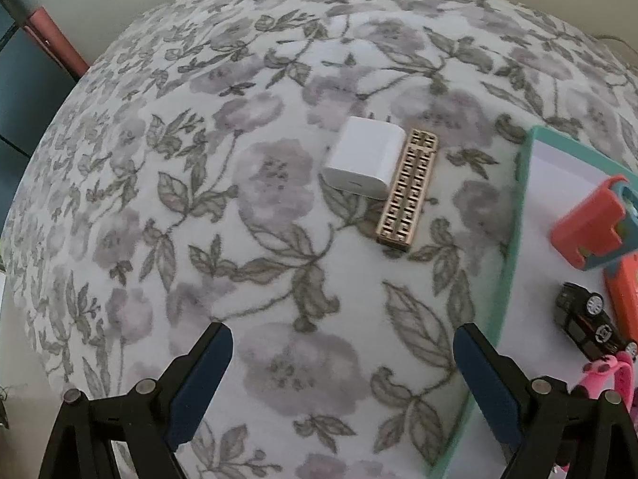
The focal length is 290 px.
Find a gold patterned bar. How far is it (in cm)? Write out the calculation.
Pixel: (395, 231)
Opposite edges: (393, 183), (425, 194)
Apparent span = sqrt((425 - 393)^2 + (194 - 183)^2) = 34 px
Actual span: about 2.0 cm
Depth = focal length * actual span / apparent span = 290 * 2.0 / 34 = 17.1 cm
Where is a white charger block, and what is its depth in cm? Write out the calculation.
Pixel: (361, 163)
Opposite edges: (333, 146), (396, 166)
Apparent span = sqrt((396 - 333)^2 + (166 - 146)^2) = 66 px
Actual span: about 4.0 cm
Depth = focal length * actual span / apparent span = 290 * 4.0 / 66 = 17.6 cm
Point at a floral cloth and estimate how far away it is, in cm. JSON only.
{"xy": [172, 203], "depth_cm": 20.9}
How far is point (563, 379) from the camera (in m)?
0.127
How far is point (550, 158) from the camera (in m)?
0.162
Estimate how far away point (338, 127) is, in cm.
20.3
